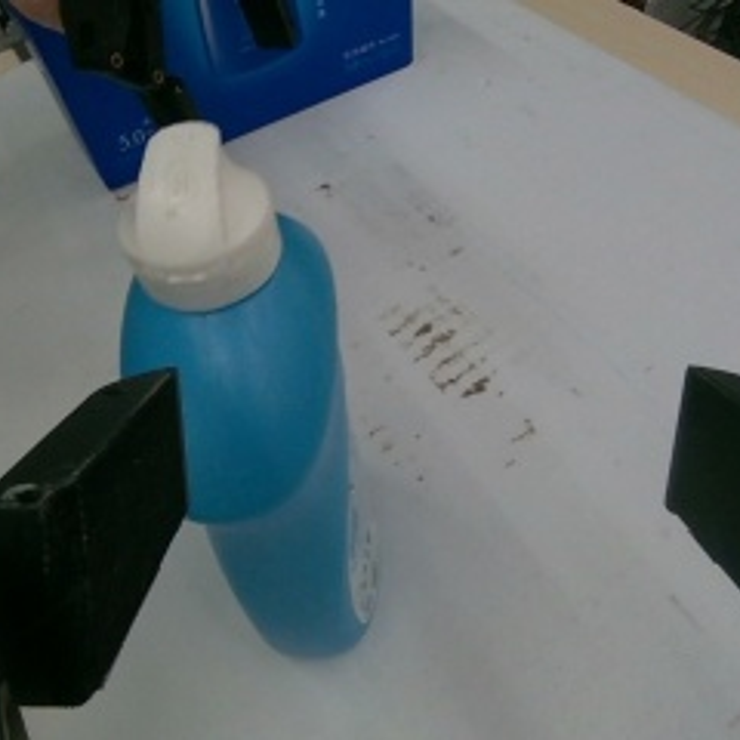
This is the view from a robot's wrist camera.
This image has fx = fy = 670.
Sliding the box at pixel (251,84) over to the bottle would move it in the image in this vertical direction: down.
the depth move for the box at pixel (251,84) to reach the bottle, relative to the camera, is closer
The vertical direction in the picture that takes the box at pixel (251,84) to the white cap at pixel (201,238) is down.
Against the white cap at pixel (201,238), in depth from the camera, the box at pixel (251,84) is farther.
